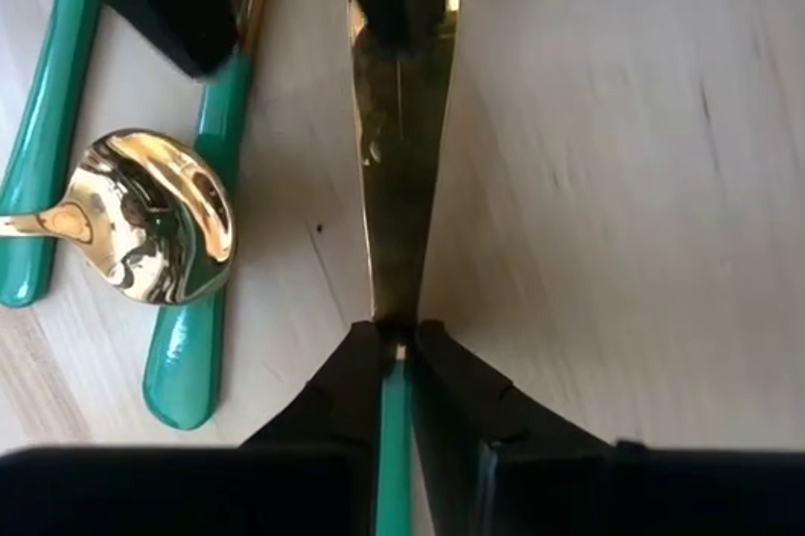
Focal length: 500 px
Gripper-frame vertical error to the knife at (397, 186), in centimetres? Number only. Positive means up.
+3.4
